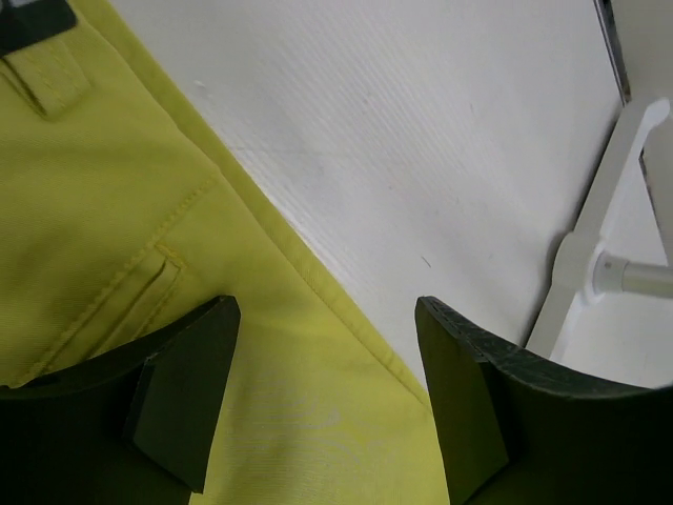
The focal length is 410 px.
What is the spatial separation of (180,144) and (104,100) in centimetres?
2.5

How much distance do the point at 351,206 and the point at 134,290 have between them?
0.106 metres

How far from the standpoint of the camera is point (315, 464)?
0.189 meters

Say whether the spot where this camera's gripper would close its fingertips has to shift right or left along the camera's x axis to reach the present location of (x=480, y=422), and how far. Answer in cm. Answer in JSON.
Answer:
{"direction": "right", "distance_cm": 3.4}

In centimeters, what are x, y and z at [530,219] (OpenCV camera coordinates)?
(14.2, -2.9, 30.4)

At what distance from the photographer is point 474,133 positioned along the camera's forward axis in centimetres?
25.3

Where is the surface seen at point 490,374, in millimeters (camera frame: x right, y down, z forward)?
(29, 22, 79)

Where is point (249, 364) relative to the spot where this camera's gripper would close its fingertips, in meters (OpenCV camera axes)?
(-0.030, 0.026, 0.014)

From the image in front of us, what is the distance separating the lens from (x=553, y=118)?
30.9 cm

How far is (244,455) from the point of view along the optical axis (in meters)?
0.162

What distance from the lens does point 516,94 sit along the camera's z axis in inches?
10.90

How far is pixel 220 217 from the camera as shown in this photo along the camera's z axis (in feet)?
0.490

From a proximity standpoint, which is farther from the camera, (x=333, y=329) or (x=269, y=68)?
(x=333, y=329)

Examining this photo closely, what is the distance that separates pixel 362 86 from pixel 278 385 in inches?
5.63

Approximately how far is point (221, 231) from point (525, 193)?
0.233m

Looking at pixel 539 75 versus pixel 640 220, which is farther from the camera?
pixel 640 220

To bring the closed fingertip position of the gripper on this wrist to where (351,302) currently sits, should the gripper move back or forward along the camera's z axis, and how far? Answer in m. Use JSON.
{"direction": "forward", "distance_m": 0.051}

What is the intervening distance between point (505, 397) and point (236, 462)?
125 mm

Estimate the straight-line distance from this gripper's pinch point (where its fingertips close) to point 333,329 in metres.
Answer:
0.045

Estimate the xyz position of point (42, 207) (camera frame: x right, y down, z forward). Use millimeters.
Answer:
(-83, -14, 114)

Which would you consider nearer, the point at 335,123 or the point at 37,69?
the point at 37,69

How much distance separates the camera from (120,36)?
5.10 inches

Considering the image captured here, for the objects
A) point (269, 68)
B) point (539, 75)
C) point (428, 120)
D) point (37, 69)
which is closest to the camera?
point (37, 69)

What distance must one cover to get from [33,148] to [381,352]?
0.168m

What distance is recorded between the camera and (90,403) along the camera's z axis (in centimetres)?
6.4

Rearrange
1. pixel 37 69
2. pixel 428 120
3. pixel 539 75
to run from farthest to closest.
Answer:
pixel 539 75 → pixel 428 120 → pixel 37 69

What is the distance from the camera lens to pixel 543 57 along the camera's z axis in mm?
292
